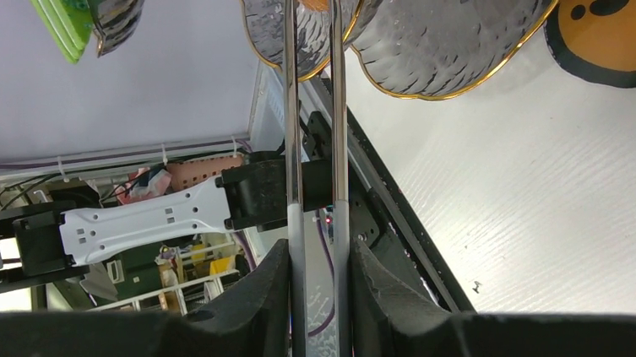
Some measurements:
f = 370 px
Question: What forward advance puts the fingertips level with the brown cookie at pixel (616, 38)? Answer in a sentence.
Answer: The fingertips would draw even with the brown cookie at pixel (616, 38) after a forward move of 0.110 metres.

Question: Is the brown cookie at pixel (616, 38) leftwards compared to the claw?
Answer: No

